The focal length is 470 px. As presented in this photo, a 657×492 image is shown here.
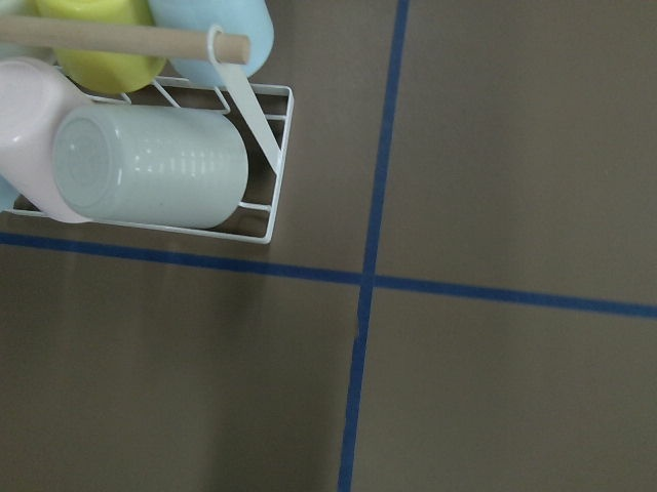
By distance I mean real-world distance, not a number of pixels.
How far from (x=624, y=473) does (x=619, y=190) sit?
0.21m

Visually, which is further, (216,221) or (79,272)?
(79,272)

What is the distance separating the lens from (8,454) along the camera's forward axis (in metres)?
0.37

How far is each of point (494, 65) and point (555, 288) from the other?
191 mm

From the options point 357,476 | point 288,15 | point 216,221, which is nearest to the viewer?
point 216,221

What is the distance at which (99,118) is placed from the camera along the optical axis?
228 mm

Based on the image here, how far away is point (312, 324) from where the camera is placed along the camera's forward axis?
0.37 meters

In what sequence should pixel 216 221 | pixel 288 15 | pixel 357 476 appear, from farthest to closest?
pixel 288 15 → pixel 357 476 → pixel 216 221

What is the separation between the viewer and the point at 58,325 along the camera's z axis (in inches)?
15.00

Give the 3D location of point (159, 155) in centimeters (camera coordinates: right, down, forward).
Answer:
(-8.5, -4.4, 23.6)

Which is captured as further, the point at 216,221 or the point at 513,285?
the point at 513,285

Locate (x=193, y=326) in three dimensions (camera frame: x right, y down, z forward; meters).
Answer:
(-0.107, 0.065, 0.375)

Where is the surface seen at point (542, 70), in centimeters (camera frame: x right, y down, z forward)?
(17.7, -14.5, 39.5)

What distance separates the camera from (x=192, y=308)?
14.85 inches

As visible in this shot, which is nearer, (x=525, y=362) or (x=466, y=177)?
(x=525, y=362)

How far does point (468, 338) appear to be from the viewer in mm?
361

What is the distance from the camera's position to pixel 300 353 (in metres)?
0.37

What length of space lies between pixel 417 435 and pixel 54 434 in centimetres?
27.8

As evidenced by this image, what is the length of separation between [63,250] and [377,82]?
0.30 m

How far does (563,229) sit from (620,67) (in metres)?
0.15

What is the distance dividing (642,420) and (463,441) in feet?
0.43

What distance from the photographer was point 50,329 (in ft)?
1.25

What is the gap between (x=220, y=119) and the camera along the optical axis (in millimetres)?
279
